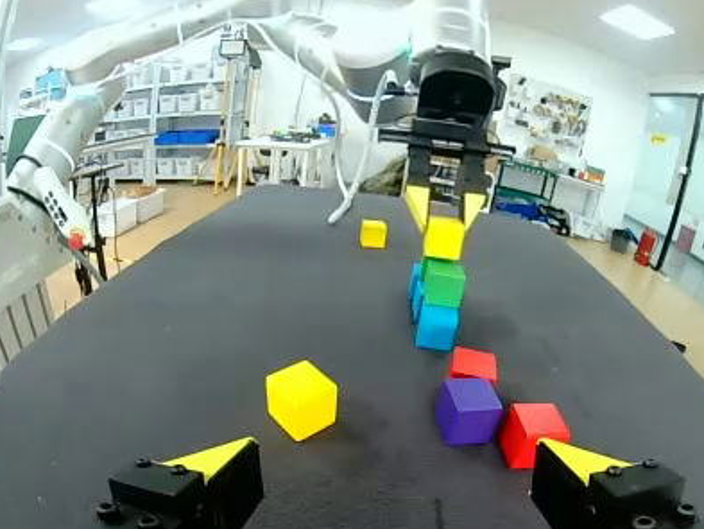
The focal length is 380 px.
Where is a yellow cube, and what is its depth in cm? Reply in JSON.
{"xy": [300, 398], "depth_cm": 19.5}
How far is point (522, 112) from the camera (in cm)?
415.8
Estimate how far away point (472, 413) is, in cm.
21.0
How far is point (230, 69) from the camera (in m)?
3.394
